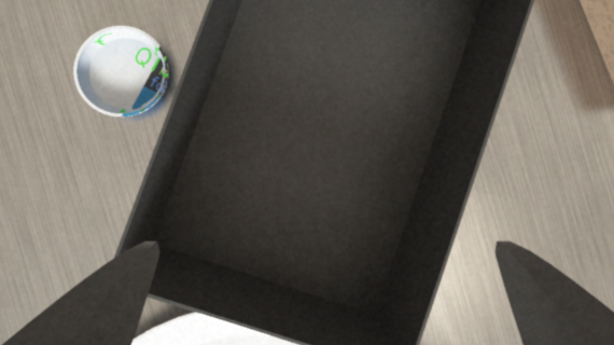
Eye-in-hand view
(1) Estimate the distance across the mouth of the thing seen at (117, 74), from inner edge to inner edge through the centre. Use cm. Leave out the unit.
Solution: 5.3
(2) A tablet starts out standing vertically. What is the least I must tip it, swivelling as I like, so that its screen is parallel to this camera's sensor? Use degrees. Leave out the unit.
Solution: 85
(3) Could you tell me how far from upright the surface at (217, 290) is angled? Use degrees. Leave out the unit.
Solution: 0
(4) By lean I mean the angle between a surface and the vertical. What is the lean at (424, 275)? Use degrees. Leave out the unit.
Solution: 0
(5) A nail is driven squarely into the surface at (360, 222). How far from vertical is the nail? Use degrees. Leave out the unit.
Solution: 0
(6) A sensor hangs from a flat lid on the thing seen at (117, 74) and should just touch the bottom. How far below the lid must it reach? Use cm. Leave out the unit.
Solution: 1.1
